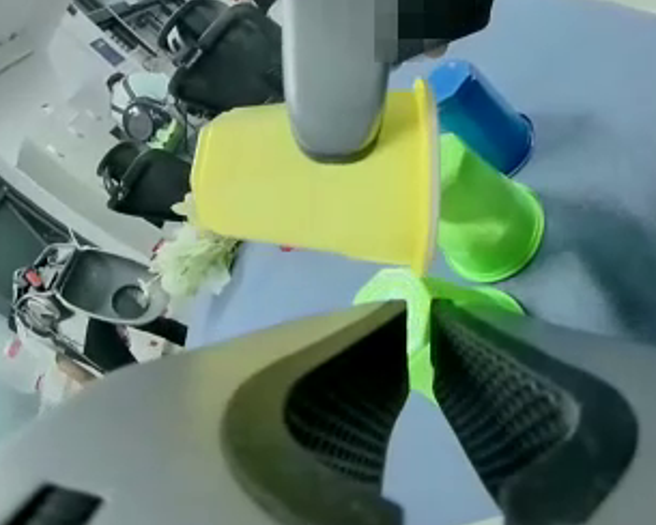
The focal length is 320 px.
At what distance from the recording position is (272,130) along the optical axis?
0.352 feet

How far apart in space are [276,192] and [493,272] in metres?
0.137

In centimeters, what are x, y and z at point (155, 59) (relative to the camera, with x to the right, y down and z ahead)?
(-262.2, -260.6, 395.0)

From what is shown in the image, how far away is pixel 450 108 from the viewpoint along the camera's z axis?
172 millimetres

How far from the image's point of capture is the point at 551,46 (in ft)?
0.664

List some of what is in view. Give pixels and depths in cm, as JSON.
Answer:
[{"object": "blue cup", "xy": [482, 108], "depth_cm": 17.2}]

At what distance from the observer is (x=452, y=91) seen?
0.167m

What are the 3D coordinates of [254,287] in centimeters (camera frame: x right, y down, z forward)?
(-9.2, 3.3, 43.9)

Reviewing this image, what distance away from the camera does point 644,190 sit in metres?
0.125

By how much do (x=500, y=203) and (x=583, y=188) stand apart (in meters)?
0.063

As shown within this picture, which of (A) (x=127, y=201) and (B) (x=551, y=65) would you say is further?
(A) (x=127, y=201)

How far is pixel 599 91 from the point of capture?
0.515 feet

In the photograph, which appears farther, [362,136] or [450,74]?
[450,74]

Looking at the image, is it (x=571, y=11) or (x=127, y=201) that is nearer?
(x=571, y=11)

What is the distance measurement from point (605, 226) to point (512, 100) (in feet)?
0.495

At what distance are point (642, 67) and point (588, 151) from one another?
0.276ft

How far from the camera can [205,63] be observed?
3.268 ft

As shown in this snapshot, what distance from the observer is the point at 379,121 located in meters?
0.076
